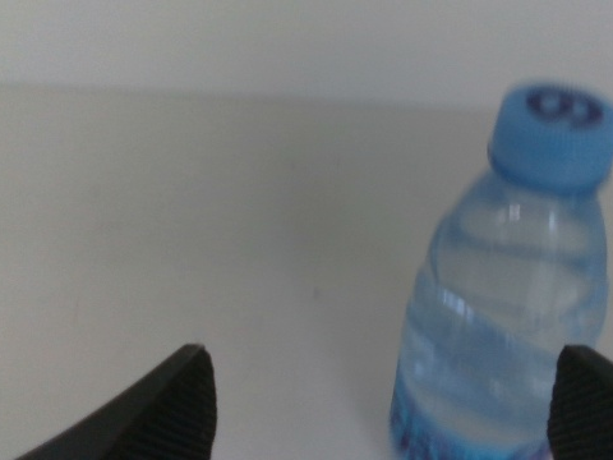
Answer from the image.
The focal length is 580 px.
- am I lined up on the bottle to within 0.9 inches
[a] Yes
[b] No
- b
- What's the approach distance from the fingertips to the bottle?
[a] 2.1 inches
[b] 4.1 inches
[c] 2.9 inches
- a
